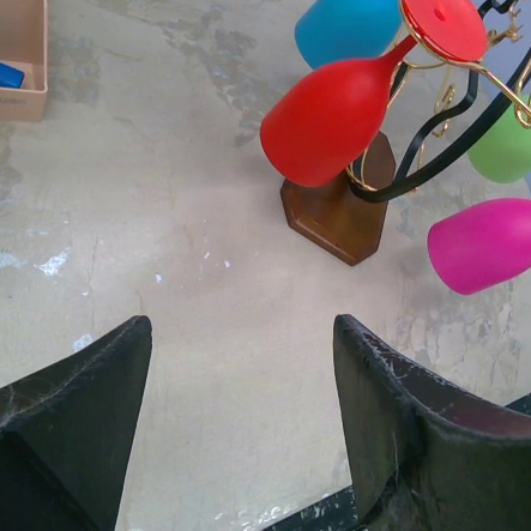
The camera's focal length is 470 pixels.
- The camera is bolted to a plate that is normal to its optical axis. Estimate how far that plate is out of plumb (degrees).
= 55
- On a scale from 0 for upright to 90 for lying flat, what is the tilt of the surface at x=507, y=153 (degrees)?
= 6
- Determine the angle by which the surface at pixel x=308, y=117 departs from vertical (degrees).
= 12
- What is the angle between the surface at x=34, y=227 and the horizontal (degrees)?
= 0
